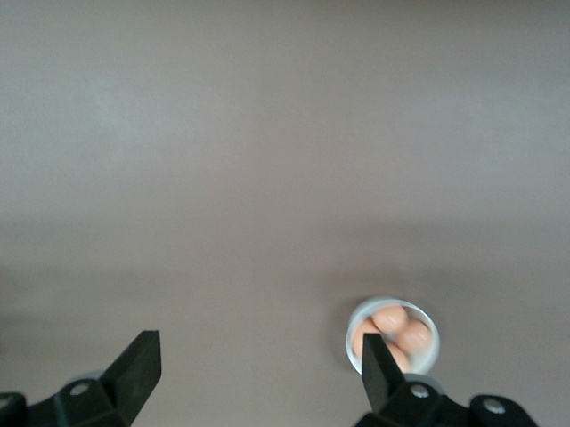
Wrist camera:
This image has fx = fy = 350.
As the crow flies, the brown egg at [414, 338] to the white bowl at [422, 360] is 4 cm.
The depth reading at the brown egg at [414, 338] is 45 cm.
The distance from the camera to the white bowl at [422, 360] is 46 cm.
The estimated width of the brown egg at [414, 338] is 4 cm.
